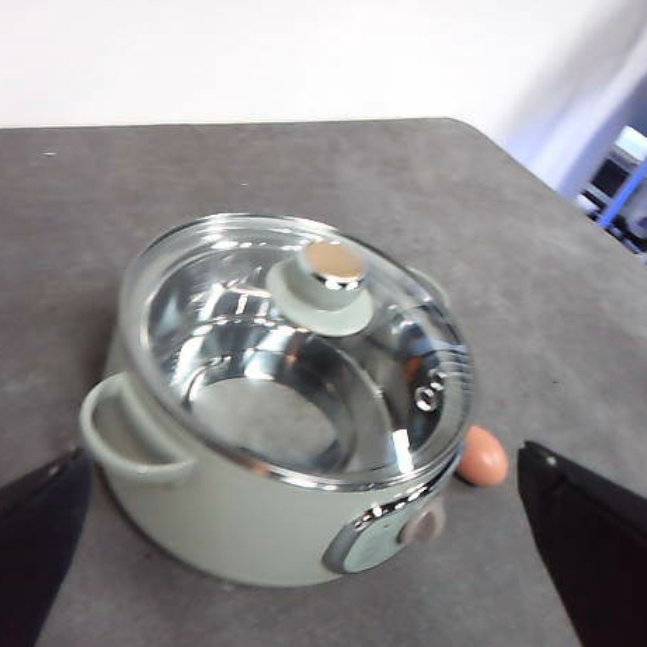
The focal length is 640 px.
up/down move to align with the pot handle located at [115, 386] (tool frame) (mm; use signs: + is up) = -80
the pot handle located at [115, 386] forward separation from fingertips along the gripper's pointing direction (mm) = 213
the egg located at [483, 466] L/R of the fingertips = right
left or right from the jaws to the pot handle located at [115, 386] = left
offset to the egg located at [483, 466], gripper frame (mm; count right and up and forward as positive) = 149, -216, 346
